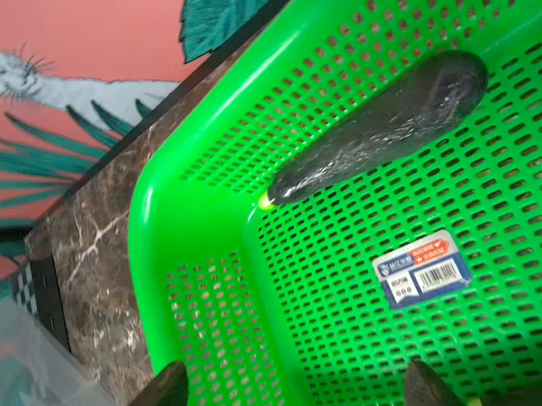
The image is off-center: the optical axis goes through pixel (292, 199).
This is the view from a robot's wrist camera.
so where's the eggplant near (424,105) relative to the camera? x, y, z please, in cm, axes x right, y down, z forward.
7.2, -5.2, 16.0

